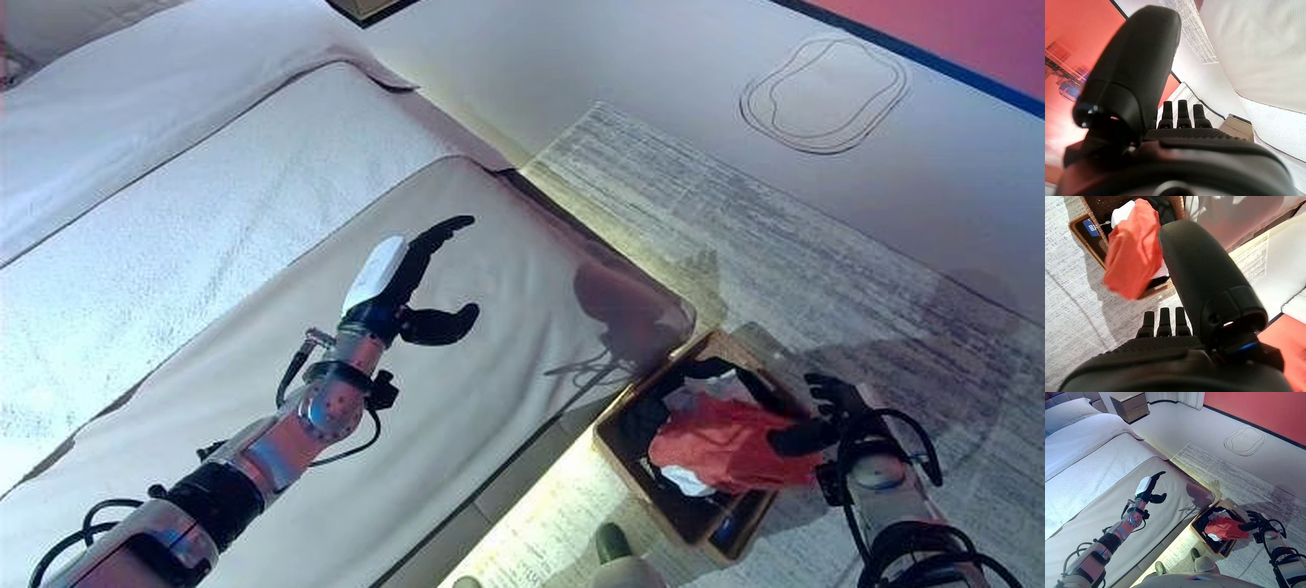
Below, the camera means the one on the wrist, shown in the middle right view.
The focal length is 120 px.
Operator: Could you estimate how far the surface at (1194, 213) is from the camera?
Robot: I'd say 0.429 m.
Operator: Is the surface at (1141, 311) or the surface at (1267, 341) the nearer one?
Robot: The surface at (1141, 311).
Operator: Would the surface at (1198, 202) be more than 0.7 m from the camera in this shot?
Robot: No
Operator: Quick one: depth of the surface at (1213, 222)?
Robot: 0.431 m.
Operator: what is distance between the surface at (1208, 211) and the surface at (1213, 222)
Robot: Somewhere around 0.038 m.
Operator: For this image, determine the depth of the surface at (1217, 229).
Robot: Depth: 0.446 m.
